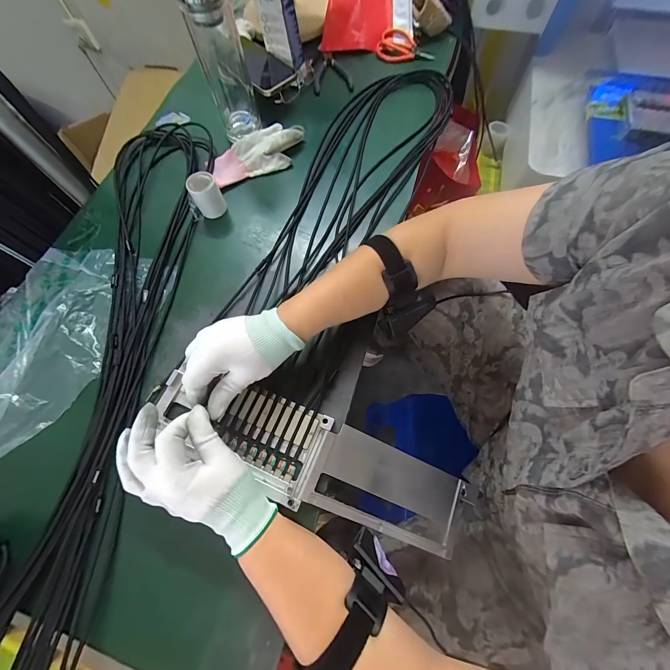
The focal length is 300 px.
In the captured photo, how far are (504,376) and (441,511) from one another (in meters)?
0.198

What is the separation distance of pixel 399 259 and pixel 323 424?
7.84 inches

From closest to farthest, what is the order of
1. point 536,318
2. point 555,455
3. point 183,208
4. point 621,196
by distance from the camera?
point 621,196 → point 555,455 → point 536,318 → point 183,208

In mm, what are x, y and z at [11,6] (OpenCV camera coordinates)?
(-1182, -1201, 1083)

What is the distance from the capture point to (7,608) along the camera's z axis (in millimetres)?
288

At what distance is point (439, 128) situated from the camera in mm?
513

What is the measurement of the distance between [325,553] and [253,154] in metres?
0.549

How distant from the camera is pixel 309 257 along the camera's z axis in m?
0.434

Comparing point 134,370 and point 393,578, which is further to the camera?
point 134,370

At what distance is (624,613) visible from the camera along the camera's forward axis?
0.162 meters

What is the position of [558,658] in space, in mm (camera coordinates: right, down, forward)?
(139, 201, 184)

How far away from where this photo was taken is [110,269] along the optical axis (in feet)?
1.411

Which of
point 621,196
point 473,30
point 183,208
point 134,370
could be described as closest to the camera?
point 621,196

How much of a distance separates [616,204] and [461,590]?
18.83 inches

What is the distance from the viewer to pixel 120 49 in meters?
1.163

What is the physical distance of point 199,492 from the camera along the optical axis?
0.259 metres

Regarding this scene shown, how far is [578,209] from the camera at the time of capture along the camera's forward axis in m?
0.216

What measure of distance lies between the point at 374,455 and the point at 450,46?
802mm

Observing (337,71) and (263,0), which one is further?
(337,71)

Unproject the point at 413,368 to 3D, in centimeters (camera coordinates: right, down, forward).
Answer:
(25.1, 10.8, 95.3)

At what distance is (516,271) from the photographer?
30.2 cm

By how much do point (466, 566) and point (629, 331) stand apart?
389 mm

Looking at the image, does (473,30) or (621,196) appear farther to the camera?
(473,30)
